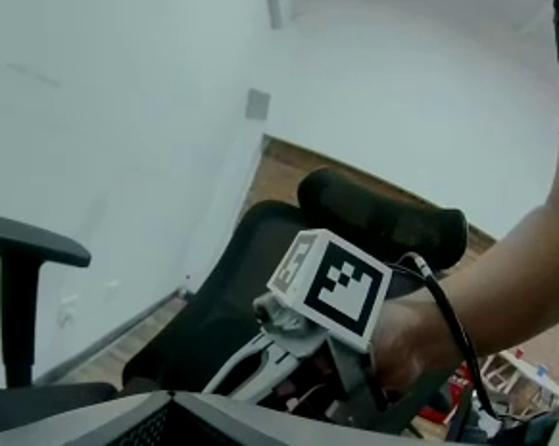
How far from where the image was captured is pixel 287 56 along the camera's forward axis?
6.656 ft

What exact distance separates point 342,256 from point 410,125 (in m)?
2.199

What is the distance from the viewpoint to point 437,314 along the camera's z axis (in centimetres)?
25.1

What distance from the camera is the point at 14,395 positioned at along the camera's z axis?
10.79 inches

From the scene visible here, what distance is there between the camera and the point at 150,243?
4.174 ft

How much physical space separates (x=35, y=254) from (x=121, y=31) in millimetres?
625

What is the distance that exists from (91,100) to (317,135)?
1.703 m

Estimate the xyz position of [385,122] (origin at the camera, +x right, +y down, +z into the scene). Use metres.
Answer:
(0.755, -0.693, 2.101)

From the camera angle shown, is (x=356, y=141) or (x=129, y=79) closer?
(x=129, y=79)

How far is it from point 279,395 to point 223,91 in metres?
1.515

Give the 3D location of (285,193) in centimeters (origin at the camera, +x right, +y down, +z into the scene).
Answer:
(4.7, -22.3, 226.3)

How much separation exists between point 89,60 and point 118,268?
80.2 centimetres

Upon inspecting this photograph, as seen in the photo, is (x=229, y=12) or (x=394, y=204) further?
(x=229, y=12)

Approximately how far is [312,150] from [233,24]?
1.071 m

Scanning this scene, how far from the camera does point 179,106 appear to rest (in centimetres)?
105.7

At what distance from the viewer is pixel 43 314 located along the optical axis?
647 mm

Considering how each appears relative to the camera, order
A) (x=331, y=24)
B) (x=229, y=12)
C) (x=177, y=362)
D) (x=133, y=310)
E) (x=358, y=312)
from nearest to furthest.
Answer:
(x=358, y=312) → (x=177, y=362) → (x=229, y=12) → (x=133, y=310) → (x=331, y=24)

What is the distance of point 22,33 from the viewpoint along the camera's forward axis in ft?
1.115

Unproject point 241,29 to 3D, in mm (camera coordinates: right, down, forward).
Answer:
(-130, -965, 1351)

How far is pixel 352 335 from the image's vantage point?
20.4cm

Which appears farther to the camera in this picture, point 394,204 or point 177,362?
point 394,204

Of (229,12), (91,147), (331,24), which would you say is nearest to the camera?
(91,147)

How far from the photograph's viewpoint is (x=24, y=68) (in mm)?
372
